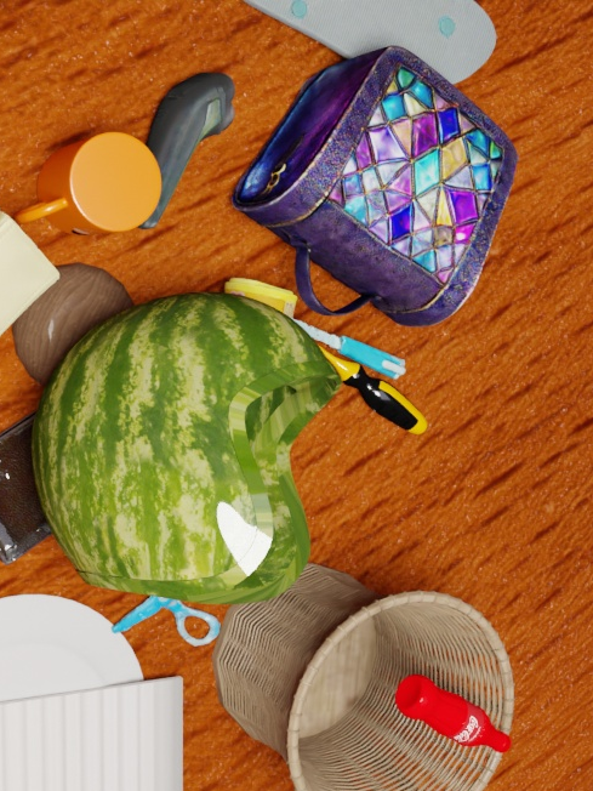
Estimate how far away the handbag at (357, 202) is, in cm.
100.9
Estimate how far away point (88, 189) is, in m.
0.879
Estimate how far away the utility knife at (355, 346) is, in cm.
105.3
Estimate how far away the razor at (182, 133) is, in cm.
97.6
